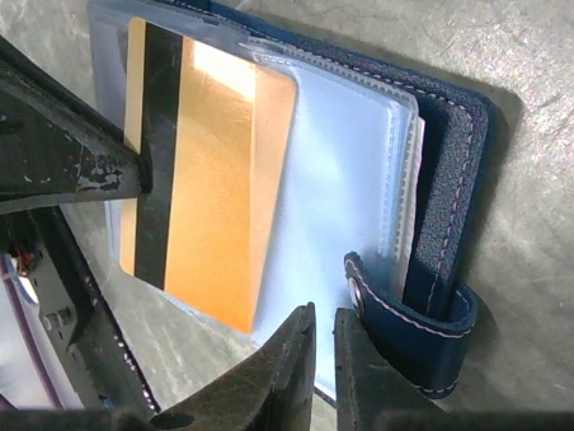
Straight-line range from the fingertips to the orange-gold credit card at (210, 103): sixty-five millimetres.
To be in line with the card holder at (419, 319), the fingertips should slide twenty-two millimetres to the right.
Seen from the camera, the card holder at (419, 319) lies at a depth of one hundred nineteen millimetres.
